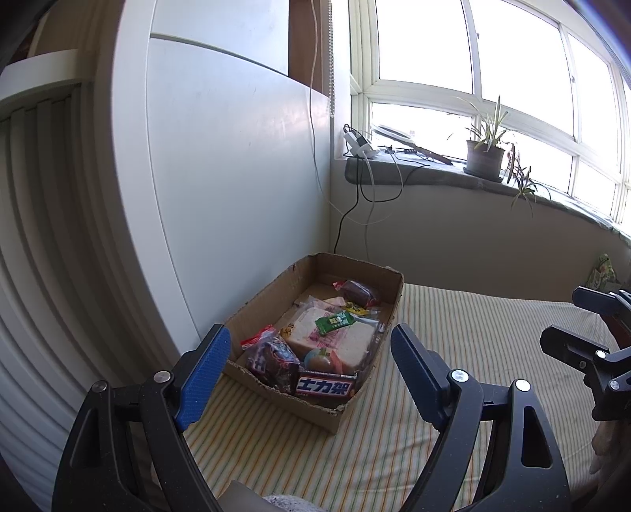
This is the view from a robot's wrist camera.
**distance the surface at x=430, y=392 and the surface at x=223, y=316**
295 mm

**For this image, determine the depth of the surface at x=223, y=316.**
314 mm

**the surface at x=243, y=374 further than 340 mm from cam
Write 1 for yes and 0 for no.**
0

